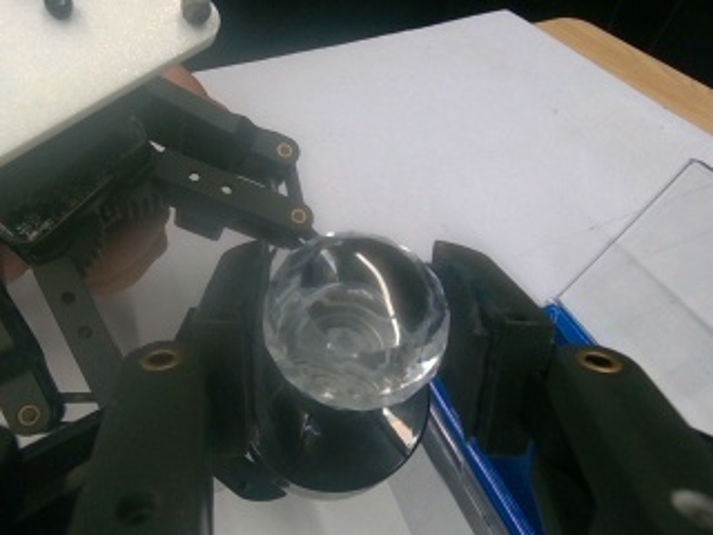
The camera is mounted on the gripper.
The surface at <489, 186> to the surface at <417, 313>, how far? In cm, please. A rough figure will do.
26 cm
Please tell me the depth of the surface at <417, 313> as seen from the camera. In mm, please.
83 mm
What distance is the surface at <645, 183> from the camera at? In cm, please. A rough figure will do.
34 cm
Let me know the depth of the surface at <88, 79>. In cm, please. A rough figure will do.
9 cm
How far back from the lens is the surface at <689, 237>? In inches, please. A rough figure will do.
8 in
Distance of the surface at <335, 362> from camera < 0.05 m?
No
